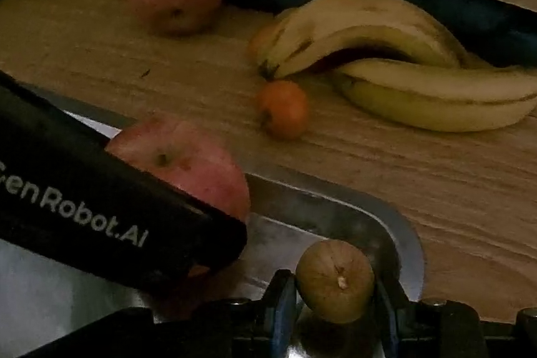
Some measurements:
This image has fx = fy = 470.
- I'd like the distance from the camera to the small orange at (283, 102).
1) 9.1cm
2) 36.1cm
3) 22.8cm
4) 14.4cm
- 3) 22.8cm
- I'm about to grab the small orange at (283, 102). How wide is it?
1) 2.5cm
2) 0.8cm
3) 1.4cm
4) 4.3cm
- 1) 2.5cm
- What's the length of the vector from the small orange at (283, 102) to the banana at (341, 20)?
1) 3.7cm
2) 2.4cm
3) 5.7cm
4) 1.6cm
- 3) 5.7cm
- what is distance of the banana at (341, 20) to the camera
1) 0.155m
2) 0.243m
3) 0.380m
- 2) 0.243m
